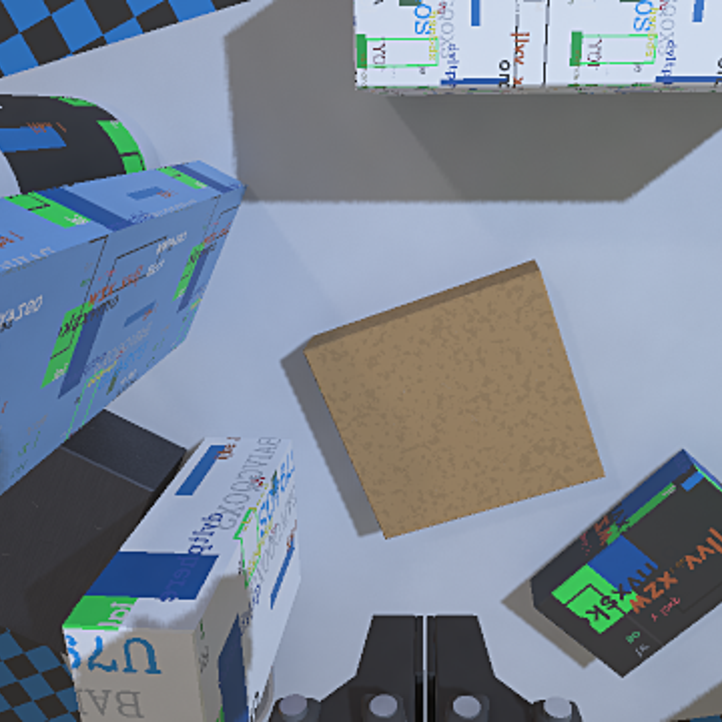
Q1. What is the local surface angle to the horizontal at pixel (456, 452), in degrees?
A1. 0

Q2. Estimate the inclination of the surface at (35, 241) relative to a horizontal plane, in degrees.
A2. 90

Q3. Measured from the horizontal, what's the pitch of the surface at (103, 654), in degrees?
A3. 0

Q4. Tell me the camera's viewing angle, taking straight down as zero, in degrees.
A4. 21

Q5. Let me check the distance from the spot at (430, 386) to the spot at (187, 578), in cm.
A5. 12.3

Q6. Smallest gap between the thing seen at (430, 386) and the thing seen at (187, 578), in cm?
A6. 3.0

